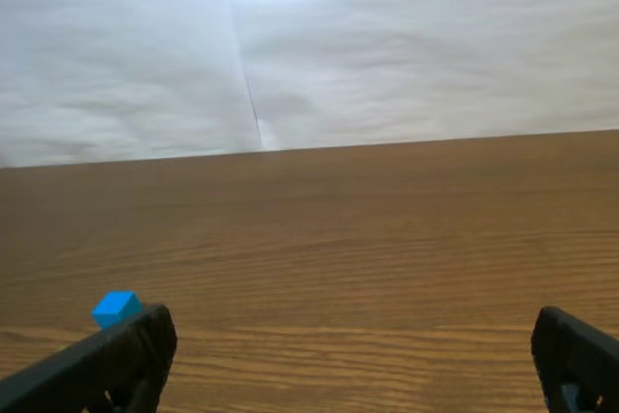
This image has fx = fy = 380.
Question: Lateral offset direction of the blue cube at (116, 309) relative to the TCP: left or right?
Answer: Left.

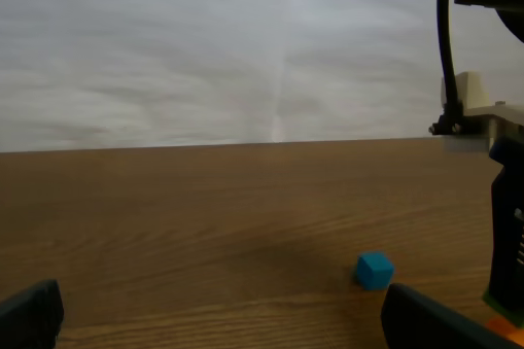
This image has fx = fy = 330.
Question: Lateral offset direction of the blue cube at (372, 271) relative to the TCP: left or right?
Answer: Right.

